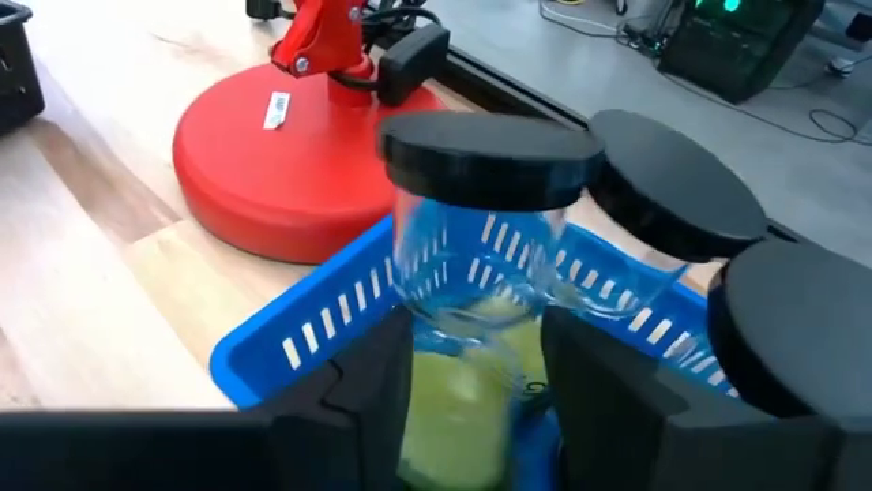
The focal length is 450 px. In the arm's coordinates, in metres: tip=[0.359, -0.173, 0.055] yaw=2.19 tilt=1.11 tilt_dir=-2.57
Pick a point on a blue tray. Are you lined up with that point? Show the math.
Blue tray: pixel (314, 334)
Going straight down, the gripper lands at: (479, 323)
Error right in the picture: about -0.045 m
Error up in the picture: about 0.010 m (as if seen from straight overhead; perspective puts the point's pixel below the landing spot)
Picture right, in the arm's axes = (cos(yaw), sin(yaw)) = (cos(2.19), sin(2.19)) = (-0.580, 0.814)
Picture up, in the arm's axes = (-sin(yaw), cos(yaw)) = (-0.814, -0.580)
Move = error right * picture right + error up * picture up = -0.045 * (-0.580, 0.814) + 0.010 * (-0.814, -0.580) = (0.018, -0.042) m
Target = tip + move = (0.359, -0.173) + (0.018, -0.042) = (0.377, -0.215) m
Distance to move = sqrt(0.018^2 + (-0.042)^2) = 0.046 m
Lined up (within 0.02 m)? 0.046 >= 0.02, so no
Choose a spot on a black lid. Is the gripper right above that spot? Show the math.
Black lid: pixel (488, 164)
Going straight down, the gripper lands at: (479, 323)
Error right in the picture: about -0.007 m (as if seen from straight overhead; perspective puts the point's pixel right of the landing spot)
Error up in the picture: about 0.001 m
Picture right, in the arm's axes = (cos(yaw), sin(yaw)) = (cos(2.19), sin(2.19)) = (-0.580, 0.814)
Picture up, in the arm's axes = (-sin(yaw), cos(yaw)) = (-0.814, -0.580)
Move = error right * picture right + error up * picture up = -0.007 * (-0.580, 0.814) + 0.001 * (-0.814, -0.580) = (0.003, -0.006) m
Target = tip + move = (0.359, -0.173) + (0.003, -0.006) = (0.362, -0.179) m
Distance to move = sqrt(0.003^2 + (-0.006)^2) = 0.007 m
Lined up (within 0.02 m)? 0.007 < 0.02, so yes
